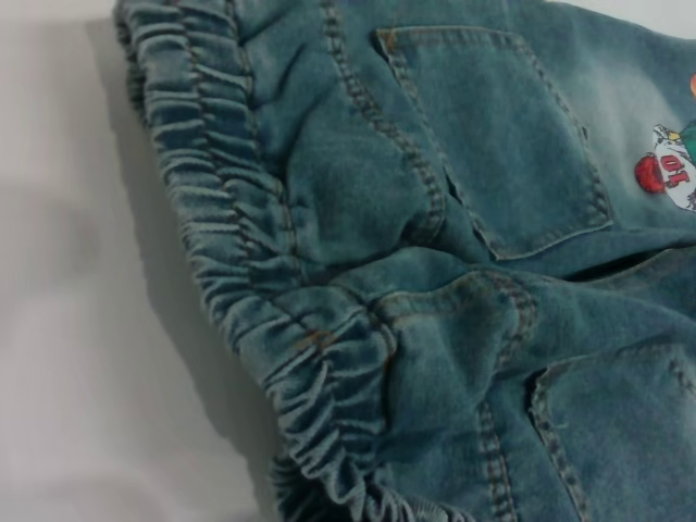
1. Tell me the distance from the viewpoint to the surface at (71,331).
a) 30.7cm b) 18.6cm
b
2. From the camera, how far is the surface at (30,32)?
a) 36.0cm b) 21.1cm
b
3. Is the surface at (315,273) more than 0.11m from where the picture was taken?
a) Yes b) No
a
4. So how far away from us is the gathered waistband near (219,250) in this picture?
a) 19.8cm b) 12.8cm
a
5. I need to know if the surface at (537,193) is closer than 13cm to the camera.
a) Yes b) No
b
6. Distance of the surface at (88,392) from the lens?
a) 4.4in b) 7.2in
b
